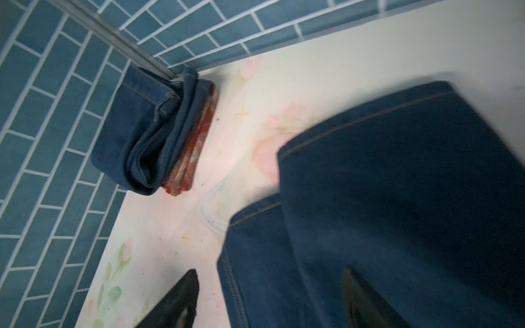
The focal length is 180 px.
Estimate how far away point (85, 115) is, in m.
0.44
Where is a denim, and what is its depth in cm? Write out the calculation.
Pixel: (154, 113)
Edges: (117, 183), (168, 81)
Span in the image = sqrt((168 - 117)**2 + (183 - 81)**2) = 114 px
Physical span ~ 19.7 cm
Distance from the camera = focal length * physical span / span in the image = 180 * 19.7 / 114 = 31.1 cm
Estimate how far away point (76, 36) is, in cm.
41.4
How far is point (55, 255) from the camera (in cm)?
42.9
